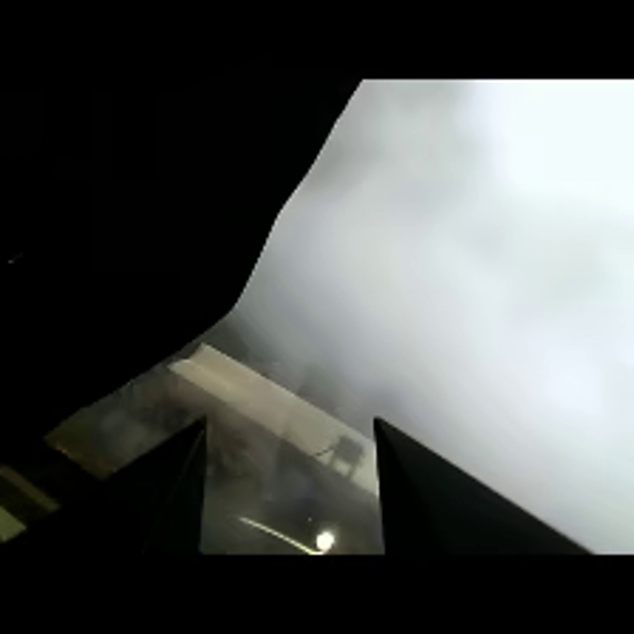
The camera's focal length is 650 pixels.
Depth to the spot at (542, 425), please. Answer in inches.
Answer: About 13.3 inches
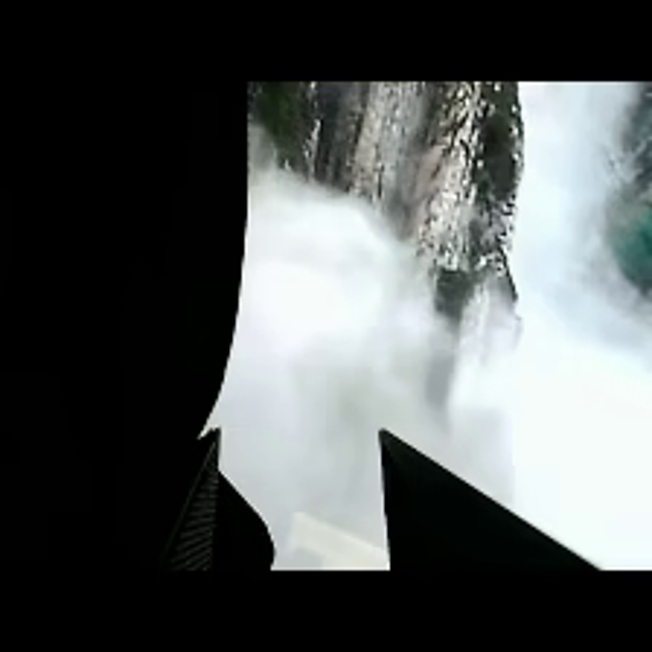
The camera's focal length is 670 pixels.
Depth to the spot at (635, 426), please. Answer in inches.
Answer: About 9.9 inches
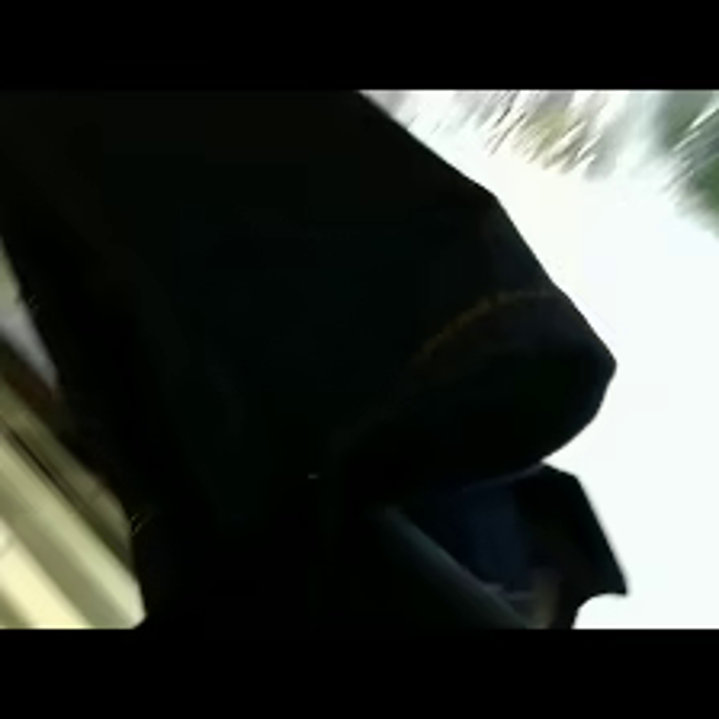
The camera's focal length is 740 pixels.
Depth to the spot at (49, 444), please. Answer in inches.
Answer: About 21.1 inches
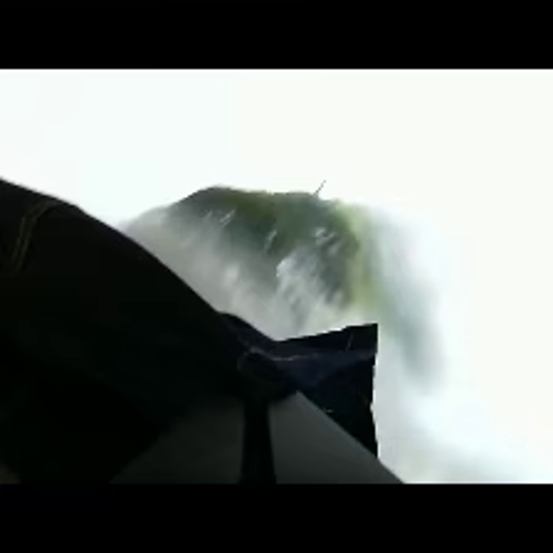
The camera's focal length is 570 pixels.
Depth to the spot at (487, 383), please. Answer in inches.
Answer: About 16.1 inches
